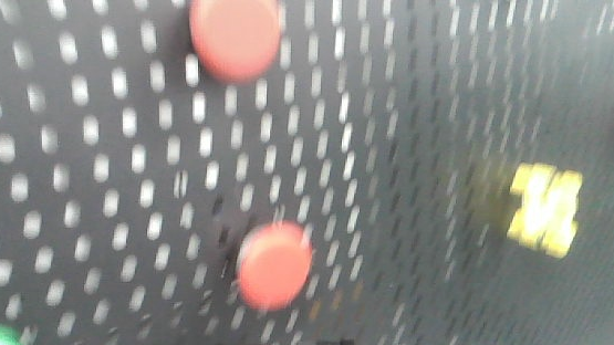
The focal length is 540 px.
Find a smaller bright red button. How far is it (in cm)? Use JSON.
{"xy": [274, 263], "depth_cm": 25.8}
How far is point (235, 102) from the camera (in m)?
0.248
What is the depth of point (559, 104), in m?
0.375
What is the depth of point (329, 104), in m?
0.274
